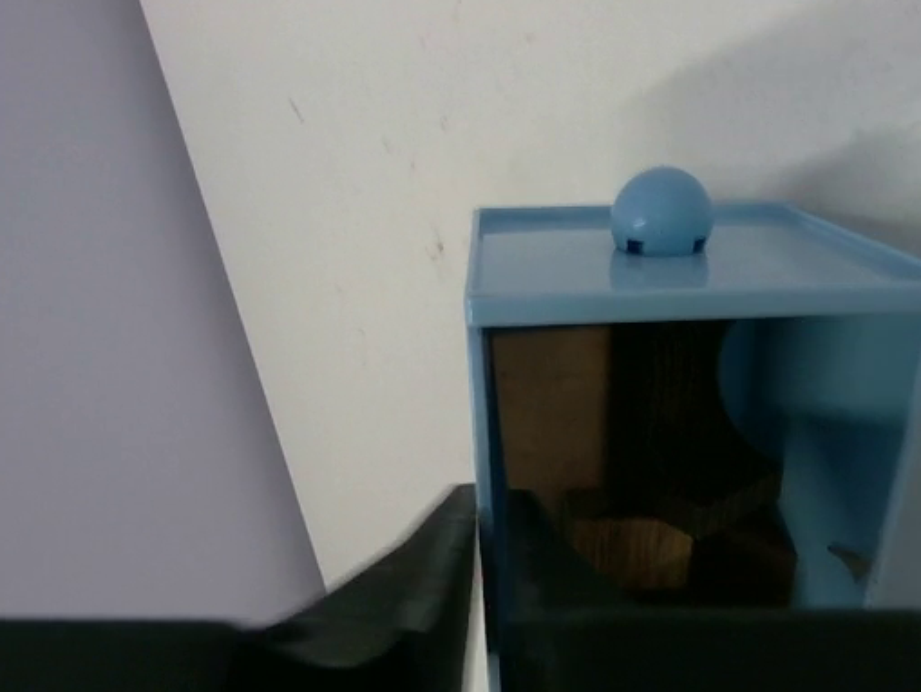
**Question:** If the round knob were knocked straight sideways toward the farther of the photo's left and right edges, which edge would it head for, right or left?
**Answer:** Left.

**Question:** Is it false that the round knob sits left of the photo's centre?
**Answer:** Yes.

